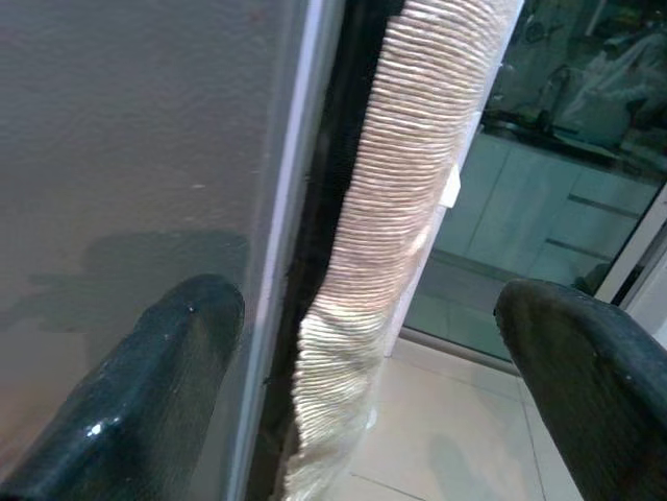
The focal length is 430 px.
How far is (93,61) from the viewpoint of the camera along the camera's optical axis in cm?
11.6

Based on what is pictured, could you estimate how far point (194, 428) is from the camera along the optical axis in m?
0.074

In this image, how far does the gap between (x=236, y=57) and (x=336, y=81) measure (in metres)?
0.026

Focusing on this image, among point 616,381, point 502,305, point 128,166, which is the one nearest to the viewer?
point 616,381

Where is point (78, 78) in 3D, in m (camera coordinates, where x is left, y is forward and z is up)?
(0.074, 0.120, 0.050)

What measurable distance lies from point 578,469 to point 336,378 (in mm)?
86

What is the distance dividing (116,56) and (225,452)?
0.512 ft

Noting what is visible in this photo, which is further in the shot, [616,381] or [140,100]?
[140,100]

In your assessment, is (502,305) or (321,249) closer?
(502,305)

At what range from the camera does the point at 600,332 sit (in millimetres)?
69

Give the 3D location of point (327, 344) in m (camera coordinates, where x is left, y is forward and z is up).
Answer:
(0.003, 0.141, -0.031)

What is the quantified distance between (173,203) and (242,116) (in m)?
0.038

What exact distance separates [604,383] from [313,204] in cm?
8.4

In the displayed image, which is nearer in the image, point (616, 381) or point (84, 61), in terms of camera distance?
point (616, 381)

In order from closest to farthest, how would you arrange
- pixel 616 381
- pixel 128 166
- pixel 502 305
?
1. pixel 616 381
2. pixel 502 305
3. pixel 128 166

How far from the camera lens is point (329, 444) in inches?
6.43

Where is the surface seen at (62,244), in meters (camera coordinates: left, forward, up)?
(0.100, 0.152, 0.003)

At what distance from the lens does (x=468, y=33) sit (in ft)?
0.347

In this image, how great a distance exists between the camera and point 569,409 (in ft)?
0.246

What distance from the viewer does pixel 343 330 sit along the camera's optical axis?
0.141 m

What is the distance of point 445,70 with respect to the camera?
0.107 m

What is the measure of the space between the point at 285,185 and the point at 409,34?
0.166 ft

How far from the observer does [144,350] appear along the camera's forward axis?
0.213 ft
